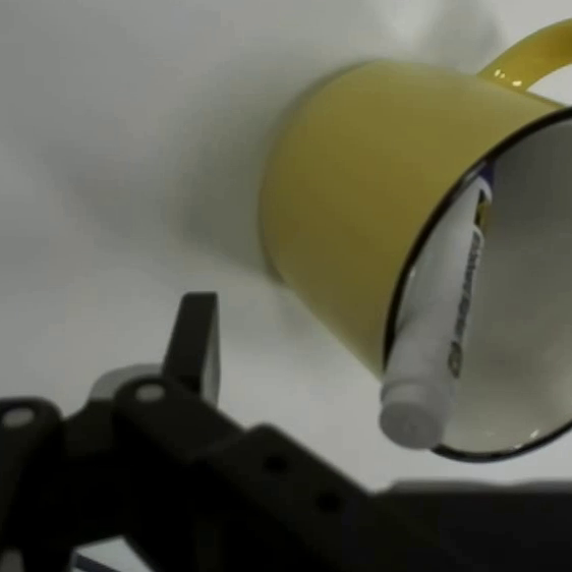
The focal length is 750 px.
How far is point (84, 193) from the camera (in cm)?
21.2
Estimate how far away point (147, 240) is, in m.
0.226
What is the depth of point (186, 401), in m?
0.115
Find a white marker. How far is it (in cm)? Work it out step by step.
Position in the image: (439, 301)
Endpoints: (405, 447), (462, 181)
Size in the image = sqrt((462 - 405)^2 + (447 - 181)^2) = 272 px
Real size ≈ 5.5 cm
Distance = focal length * real size / size in the image = 750 * 5.5 / 272 = 15.2 cm
